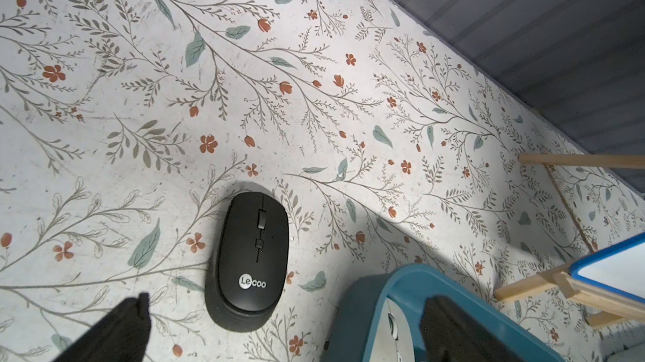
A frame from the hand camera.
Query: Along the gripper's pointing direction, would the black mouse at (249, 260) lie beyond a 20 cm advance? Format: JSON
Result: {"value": false}
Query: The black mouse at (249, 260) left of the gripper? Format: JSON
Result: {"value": true}
